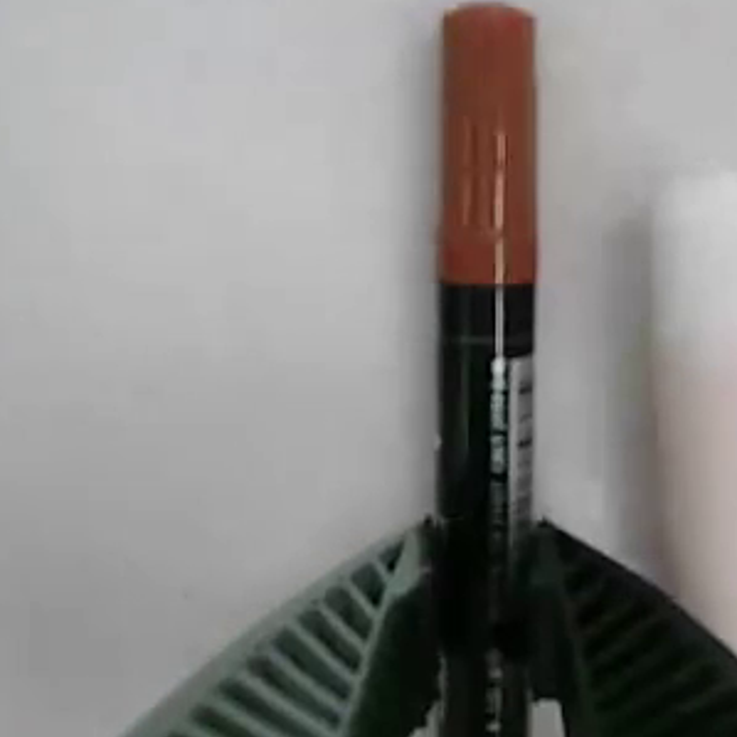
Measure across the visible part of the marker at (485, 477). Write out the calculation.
True size ≈ 1.1 cm
Edges: (438, 477), (531, 478)
Apparent size = √((531 − 438)² + (478 − 477)²) = 93 px
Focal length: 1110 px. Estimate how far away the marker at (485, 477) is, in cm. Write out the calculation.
Depth = focal length × true size / apparent size = 1110 × 1.1 / 93 = 13.1 cm
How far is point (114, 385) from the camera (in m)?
0.142
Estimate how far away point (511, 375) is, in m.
0.127
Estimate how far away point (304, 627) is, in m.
0.109
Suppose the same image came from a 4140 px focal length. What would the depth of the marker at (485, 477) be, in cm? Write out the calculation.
Depth = focal length × true size / apparent size = 4140 × 1.1 / 93 = 49.0 cm
